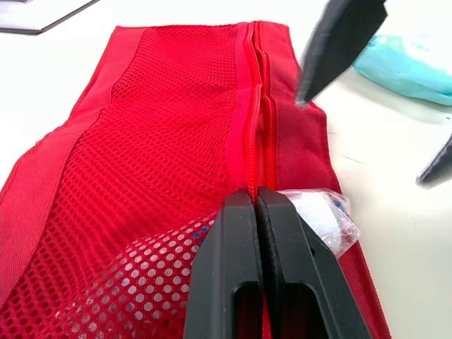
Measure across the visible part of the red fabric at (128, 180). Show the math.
Real size ≈ 17.7 cm
Opposite edges: (8, 180), (336, 180)
Apparent size = 336 − 8 = 328 px
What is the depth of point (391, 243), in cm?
11.9
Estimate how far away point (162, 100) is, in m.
0.182
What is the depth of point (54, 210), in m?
0.126
